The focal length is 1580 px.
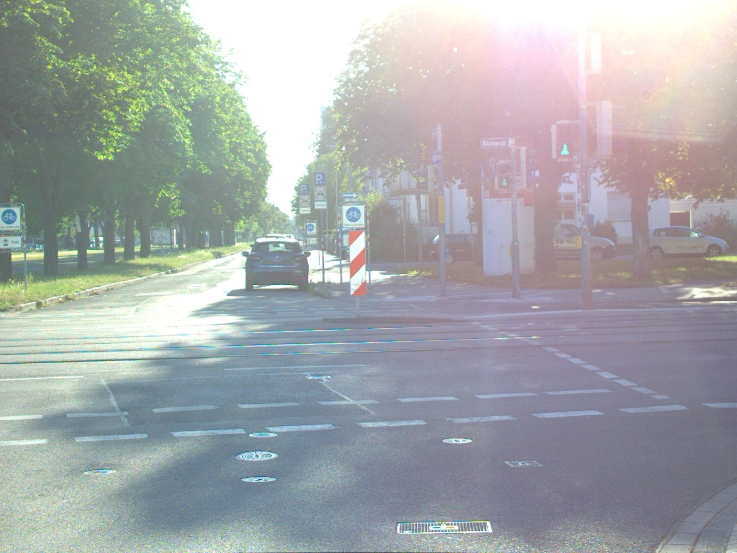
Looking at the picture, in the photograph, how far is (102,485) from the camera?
9640 mm

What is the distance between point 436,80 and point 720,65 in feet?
37.1

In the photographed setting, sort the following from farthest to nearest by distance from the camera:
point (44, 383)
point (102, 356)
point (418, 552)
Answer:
point (102, 356) → point (44, 383) → point (418, 552)

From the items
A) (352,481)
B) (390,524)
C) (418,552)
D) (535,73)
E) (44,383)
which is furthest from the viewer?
(535,73)

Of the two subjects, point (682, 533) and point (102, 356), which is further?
point (102, 356)

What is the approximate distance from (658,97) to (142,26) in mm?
19076

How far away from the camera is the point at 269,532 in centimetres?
818

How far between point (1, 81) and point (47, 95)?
873cm

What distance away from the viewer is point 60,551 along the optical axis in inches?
304

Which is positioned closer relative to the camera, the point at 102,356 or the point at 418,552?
the point at 418,552

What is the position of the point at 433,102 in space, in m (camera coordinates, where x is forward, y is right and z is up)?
(45.47, 1.86, 4.98)

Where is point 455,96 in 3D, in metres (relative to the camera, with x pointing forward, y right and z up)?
(45.62, 2.52, 5.18)

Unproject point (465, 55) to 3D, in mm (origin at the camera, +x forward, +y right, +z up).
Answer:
(42971, 2622, 5968)

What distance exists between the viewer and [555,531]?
822 centimetres

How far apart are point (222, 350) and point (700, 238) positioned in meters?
48.4

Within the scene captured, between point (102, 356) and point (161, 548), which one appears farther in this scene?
point (102, 356)

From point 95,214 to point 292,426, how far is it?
59.4 m

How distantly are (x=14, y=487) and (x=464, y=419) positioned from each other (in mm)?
3936

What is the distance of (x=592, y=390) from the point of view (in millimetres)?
14121

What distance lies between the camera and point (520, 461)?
409 inches

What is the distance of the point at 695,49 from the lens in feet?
107

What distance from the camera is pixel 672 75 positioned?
31602mm

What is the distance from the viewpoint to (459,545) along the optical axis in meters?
7.82
